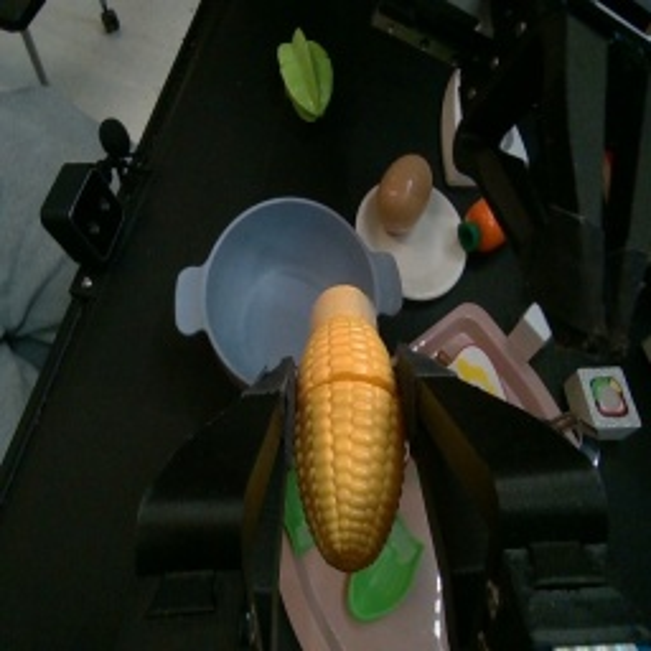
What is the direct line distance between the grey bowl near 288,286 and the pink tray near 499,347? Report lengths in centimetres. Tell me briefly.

Around 18.4 cm, point to point.

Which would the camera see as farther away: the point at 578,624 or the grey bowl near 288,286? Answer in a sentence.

The grey bowl near 288,286 lies farther out.

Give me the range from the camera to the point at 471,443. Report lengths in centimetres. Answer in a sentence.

The point at 471,443 sits about 8.3 cm away.

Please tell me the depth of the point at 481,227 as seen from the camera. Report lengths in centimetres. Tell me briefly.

37.9 cm, roughly.

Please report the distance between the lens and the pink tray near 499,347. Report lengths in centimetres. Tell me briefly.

Estimated at 33.7 cm.

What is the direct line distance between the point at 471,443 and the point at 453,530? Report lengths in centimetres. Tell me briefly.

About 3.3 cm, straight-line.

